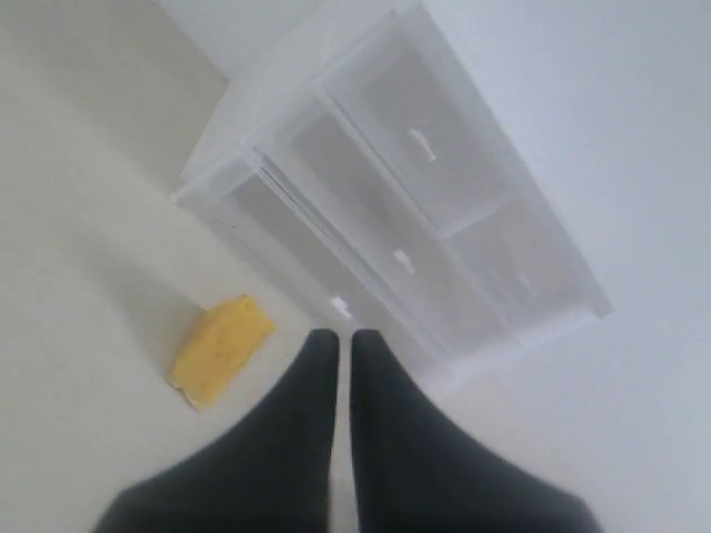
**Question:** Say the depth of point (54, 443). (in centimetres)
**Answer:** About 27.4 cm

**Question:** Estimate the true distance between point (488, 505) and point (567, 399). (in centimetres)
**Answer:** About 102.1 cm

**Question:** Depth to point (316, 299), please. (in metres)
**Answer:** About 0.525 m

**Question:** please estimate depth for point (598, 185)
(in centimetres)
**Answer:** About 71.4 cm

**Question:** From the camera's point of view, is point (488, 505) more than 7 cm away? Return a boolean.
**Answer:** False

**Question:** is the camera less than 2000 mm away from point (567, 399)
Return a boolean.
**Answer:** True

